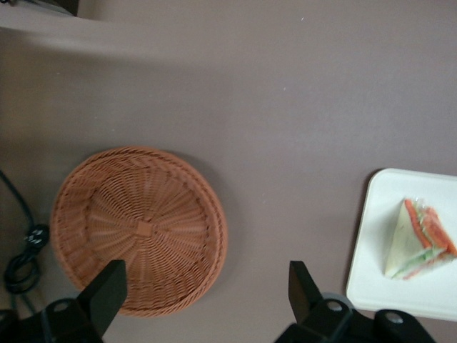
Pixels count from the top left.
**Question:** L/R offset to the sandwich from the tips? In meters, please. A rough figure will do.
**Answer:** 0.30 meters to the right

**Question:** L/R offset to the round reddish-brown wicker basket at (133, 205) from the tips? In meters, please. A rough figure will do.
**Answer:** 0.15 meters to the left

**Question:** Is the sandwich beyond where the jaws end up after a 0.31 meters advance along their pointing direction? Return a boolean.
**Answer:** false

**Question:** What's the range from the camera to the round reddish-brown wicker basket? In meters, please. A rough figure will do.
**Answer:** 0.48 meters

